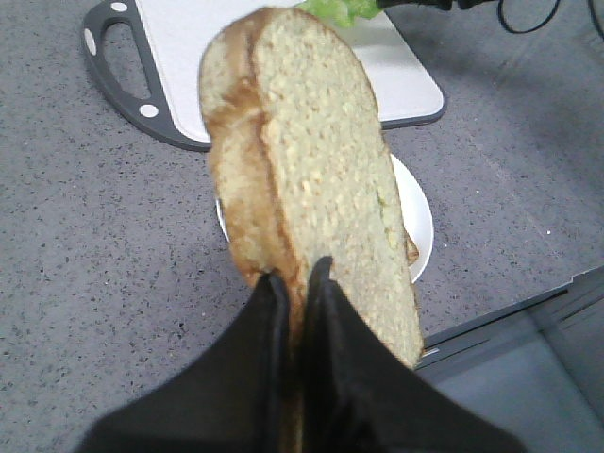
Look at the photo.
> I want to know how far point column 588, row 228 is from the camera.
46.5 cm.
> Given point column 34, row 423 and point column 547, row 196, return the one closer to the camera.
Point column 34, row 423.
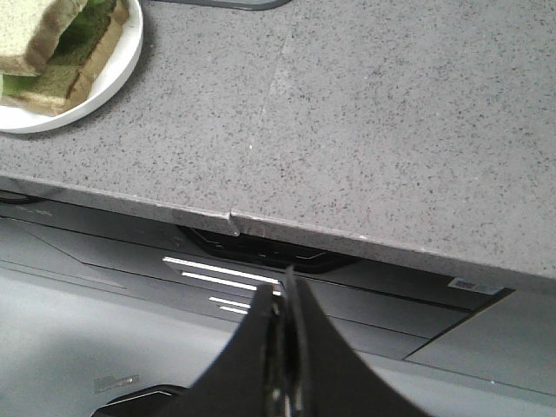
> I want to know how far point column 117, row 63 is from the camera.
38.0 cm.
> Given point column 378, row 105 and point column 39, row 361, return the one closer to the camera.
Point column 378, row 105.
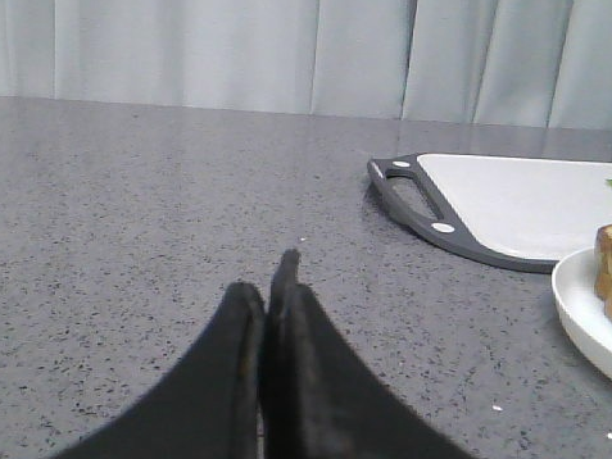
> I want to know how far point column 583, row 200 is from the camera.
52.5 cm.
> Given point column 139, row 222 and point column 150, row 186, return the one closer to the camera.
Point column 139, row 222.
